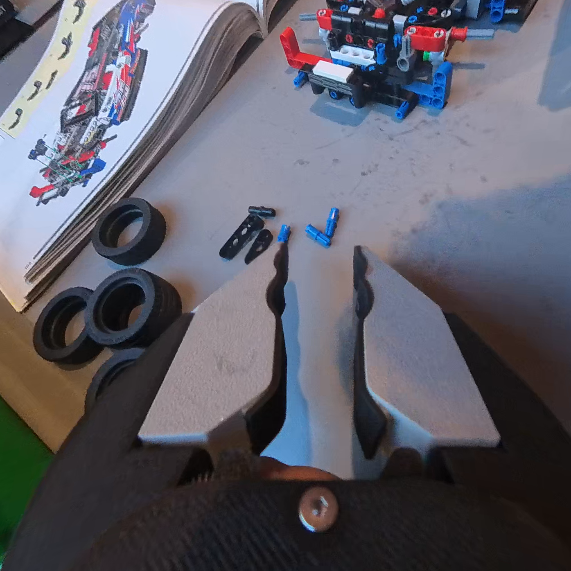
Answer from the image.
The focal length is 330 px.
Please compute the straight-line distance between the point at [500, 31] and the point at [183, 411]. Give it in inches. around 10.5 in
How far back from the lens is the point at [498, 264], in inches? around 5.7 in
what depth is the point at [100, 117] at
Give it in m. around 0.261 m
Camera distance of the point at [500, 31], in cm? around 18.8 cm
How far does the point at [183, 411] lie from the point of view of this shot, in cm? around 7.1 cm
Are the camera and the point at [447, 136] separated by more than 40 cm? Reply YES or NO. NO
